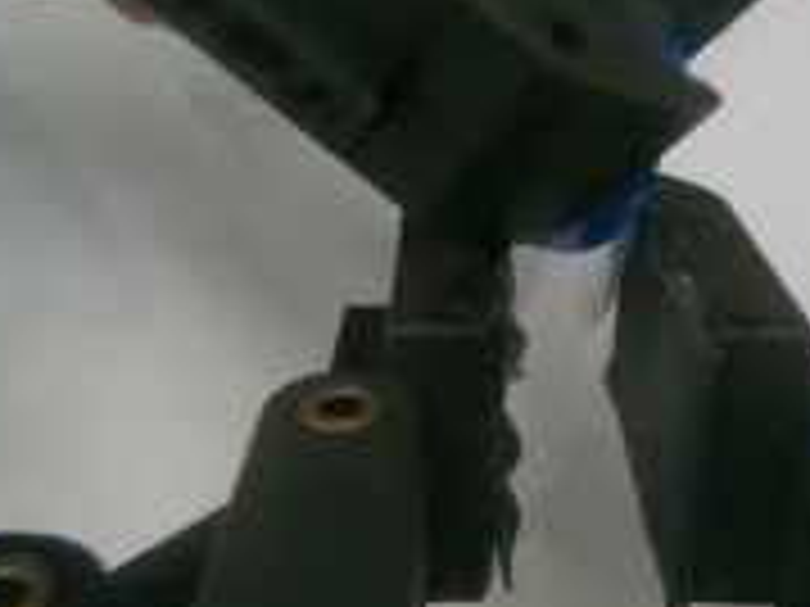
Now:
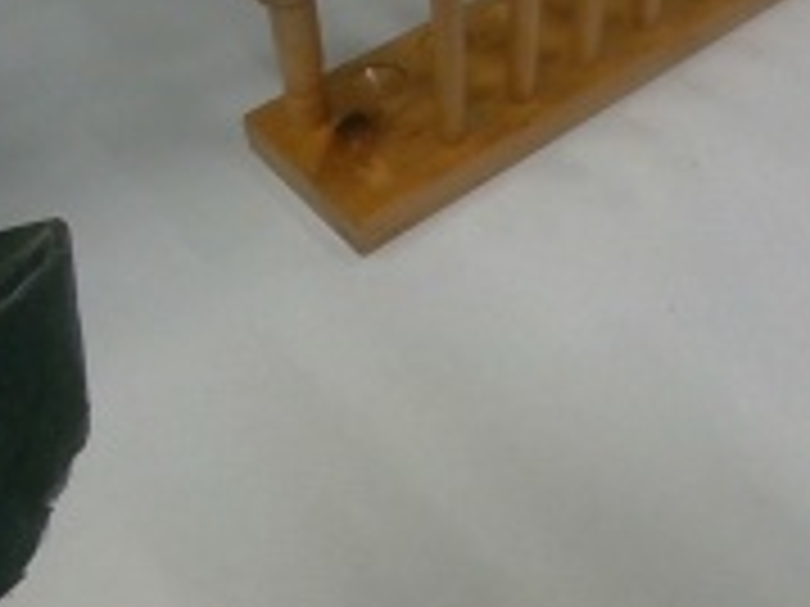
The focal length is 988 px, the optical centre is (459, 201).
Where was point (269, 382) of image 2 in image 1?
[272, 246]
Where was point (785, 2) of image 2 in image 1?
out of view
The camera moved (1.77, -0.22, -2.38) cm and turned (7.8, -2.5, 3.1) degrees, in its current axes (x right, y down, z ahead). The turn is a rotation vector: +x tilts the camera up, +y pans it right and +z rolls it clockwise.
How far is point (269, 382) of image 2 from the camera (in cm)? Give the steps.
In image 1: (272, 246)
Lens distortion: small
Without the rotation = (272, 246) rotated by (-7.8, 2.5, -3.1) degrees = (320, 391)
Parallax in x = 320 − 269 = 51 px
Pixels from centre = 320 − 459 = -139 px
Depth = (focal length × move right − pixels from centre × move ahead) / parallax = (988 × 1.77 − (-139) × (-2.38)) / 51 = (1748.76 − 330.82) / 51 = 1417.94 / 51 = 27.8 cm
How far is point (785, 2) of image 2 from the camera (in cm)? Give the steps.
In image 1: out of view, so can't triangulate
Depth ≈ 39.1 cm
